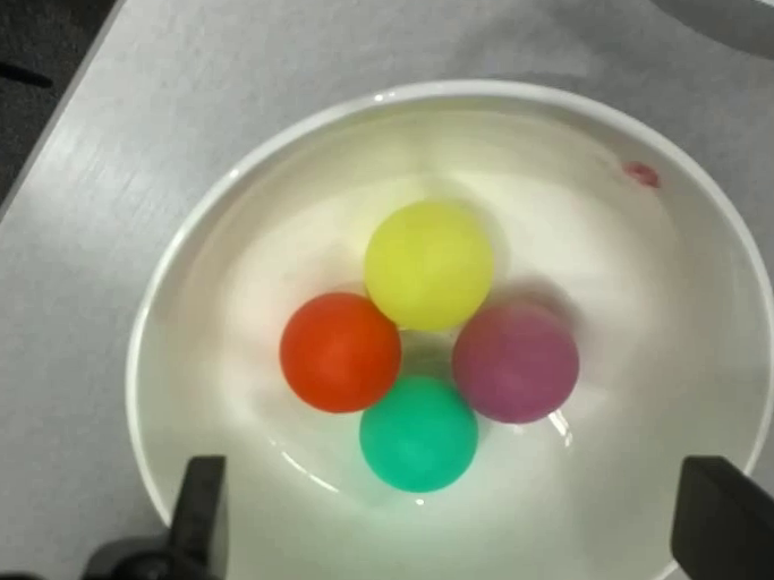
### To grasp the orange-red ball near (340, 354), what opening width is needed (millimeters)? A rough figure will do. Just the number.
39

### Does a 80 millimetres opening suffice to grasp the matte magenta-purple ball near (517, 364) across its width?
yep

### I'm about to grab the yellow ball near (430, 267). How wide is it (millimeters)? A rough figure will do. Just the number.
39

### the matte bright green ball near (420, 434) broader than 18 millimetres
yep

